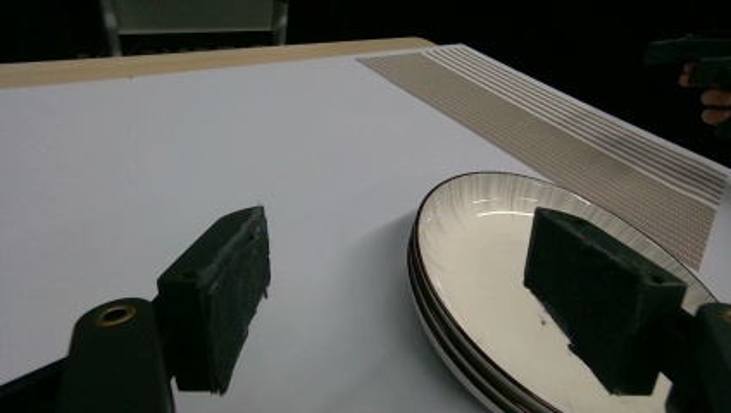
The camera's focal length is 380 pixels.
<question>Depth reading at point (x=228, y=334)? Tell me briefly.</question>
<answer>The camera sees point (x=228, y=334) at a depth of 0.069m.</answer>
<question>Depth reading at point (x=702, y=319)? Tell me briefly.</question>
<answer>The camera sees point (x=702, y=319) at a depth of 0.061m.</answer>
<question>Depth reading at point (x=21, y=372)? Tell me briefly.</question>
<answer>The camera sees point (x=21, y=372) at a depth of 0.153m.</answer>
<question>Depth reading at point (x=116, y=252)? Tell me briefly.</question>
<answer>The camera sees point (x=116, y=252) at a depth of 0.205m.</answer>
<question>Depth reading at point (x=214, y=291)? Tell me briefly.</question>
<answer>The camera sees point (x=214, y=291) at a depth of 0.063m.</answer>
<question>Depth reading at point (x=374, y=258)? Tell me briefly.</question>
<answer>The camera sees point (x=374, y=258) at a depth of 0.250m.</answer>
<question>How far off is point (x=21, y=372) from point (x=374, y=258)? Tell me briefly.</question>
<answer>Straight-line distance, point (x=374, y=258) to point (x=21, y=372): 0.179m.</answer>
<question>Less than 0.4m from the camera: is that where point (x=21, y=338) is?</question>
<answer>yes</answer>
